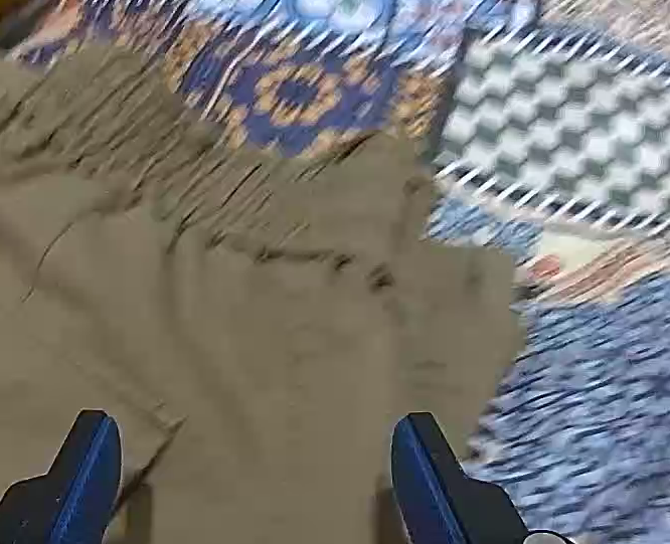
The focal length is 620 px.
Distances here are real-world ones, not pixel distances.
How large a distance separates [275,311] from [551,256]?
123 mm

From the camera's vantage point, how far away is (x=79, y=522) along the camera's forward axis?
8.5cm

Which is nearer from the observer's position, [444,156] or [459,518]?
[459,518]

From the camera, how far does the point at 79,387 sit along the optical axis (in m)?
0.164

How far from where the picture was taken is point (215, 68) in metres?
0.318

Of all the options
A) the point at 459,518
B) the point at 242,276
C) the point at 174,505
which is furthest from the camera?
the point at 242,276

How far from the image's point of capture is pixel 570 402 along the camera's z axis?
17.2 centimetres

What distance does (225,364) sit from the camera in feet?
0.580

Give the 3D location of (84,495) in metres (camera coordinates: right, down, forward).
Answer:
(-0.038, 0.035, 0.087)

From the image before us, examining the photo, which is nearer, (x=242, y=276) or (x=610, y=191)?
(x=242, y=276)

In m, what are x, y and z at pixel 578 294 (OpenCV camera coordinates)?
(0.090, 0.008, 0.215)

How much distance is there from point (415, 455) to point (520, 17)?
31.2 cm

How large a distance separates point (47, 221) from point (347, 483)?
0.129 m

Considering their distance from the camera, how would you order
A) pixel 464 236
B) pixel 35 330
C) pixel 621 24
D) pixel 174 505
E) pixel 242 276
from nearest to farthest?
pixel 174 505
pixel 35 330
pixel 242 276
pixel 464 236
pixel 621 24

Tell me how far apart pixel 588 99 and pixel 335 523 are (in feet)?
0.853

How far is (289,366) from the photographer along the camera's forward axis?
180 mm

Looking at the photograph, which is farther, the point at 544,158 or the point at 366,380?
the point at 544,158

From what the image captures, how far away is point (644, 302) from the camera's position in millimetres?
192

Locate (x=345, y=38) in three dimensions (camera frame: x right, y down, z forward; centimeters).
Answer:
(0.8, -12.9, 32.9)

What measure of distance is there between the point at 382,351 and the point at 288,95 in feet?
0.551

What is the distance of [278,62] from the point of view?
318mm

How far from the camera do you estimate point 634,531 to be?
12.8 centimetres

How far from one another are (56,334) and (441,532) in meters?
0.134
